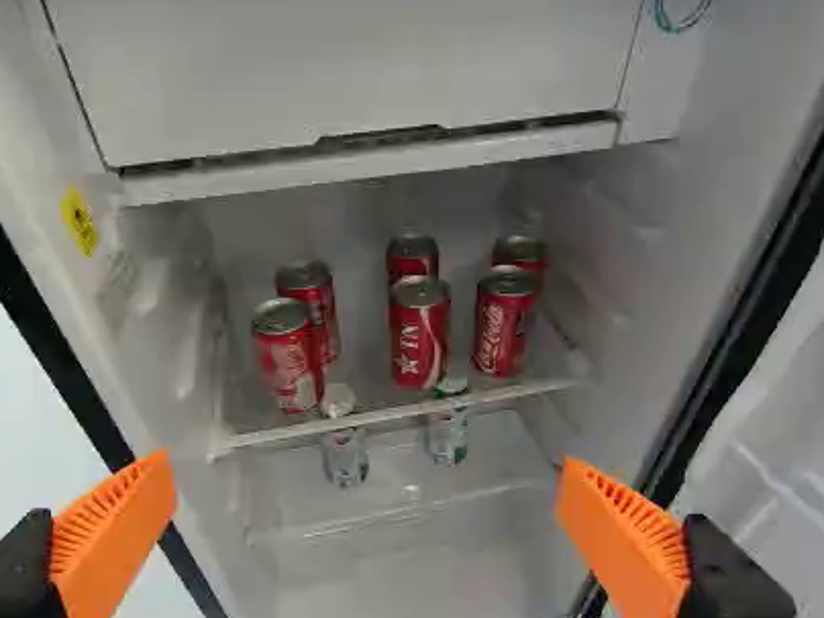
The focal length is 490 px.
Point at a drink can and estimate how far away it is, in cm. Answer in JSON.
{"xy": [504, 294], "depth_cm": 44.7}
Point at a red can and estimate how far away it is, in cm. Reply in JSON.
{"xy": [419, 296], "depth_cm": 44.9}
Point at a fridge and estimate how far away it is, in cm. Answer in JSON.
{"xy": [170, 80], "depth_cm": 26.3}
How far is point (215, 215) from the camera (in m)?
0.58
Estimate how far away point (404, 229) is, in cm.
63.9
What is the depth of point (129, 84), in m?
0.26
